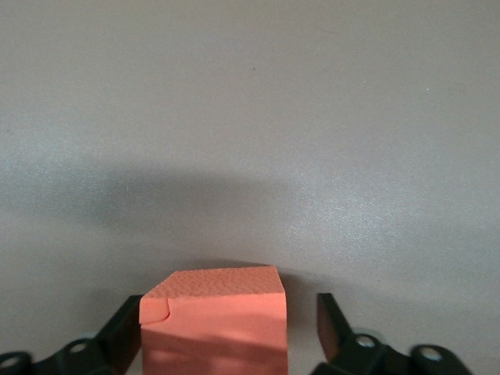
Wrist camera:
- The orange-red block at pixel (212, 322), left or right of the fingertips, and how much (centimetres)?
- left 0.5 cm
